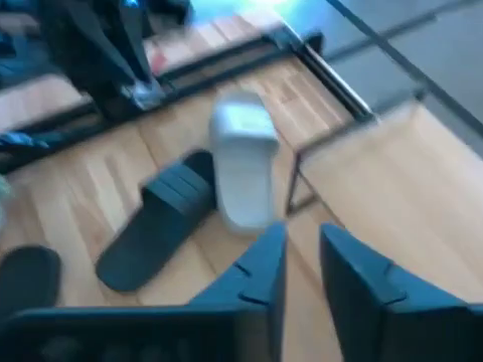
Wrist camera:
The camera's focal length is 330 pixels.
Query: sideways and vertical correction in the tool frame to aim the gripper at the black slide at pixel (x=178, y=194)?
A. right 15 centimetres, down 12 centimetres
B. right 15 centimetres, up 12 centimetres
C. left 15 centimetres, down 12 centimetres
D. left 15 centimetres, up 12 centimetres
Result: C
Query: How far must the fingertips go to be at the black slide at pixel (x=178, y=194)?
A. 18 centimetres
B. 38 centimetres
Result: B
